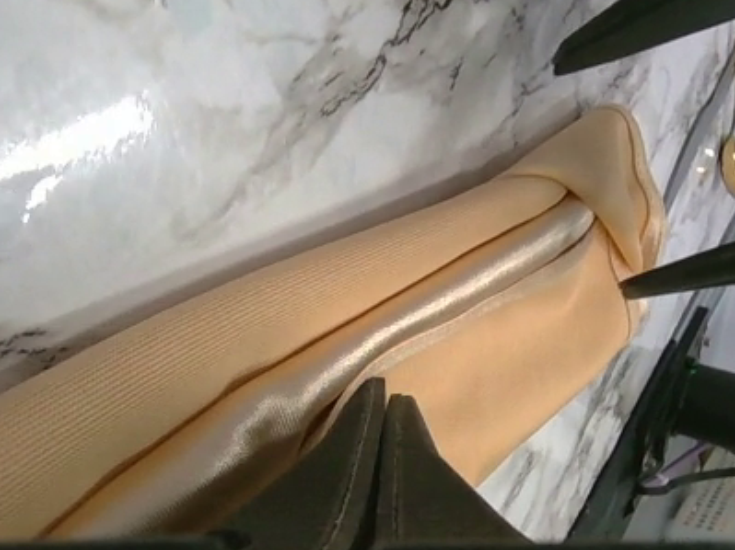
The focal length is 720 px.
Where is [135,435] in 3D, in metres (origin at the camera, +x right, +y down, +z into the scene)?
(-0.032, 0.022, 0.100)

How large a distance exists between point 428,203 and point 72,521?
0.103 m

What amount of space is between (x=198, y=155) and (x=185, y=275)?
0.018 m

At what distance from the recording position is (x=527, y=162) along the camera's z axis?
0.638 feet

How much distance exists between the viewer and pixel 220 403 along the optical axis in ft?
0.366

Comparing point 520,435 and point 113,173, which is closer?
point 113,173

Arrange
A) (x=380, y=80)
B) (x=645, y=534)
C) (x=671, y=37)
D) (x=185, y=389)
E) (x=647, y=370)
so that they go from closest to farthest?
1. (x=185, y=389)
2. (x=380, y=80)
3. (x=671, y=37)
4. (x=647, y=370)
5. (x=645, y=534)

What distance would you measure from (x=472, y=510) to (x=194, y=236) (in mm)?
58

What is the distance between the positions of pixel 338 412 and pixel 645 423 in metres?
0.440

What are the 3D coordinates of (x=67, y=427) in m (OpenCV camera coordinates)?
(-0.037, 0.019, 0.091)

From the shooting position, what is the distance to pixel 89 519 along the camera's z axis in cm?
9.3

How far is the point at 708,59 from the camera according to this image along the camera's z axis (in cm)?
39.8

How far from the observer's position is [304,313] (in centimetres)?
12.4

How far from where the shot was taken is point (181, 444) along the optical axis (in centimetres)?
10.4

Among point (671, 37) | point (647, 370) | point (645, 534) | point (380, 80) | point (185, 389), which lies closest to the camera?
point (185, 389)

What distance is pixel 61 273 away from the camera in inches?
3.66

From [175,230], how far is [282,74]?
1.23 inches

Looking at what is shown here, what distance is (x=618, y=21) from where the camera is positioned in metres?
0.164

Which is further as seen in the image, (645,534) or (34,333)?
(645,534)

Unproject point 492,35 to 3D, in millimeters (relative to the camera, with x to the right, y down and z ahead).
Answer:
(30, -57, 175)

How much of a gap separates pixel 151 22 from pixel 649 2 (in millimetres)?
114

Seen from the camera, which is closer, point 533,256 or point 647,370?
point 533,256

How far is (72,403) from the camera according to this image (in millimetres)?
92
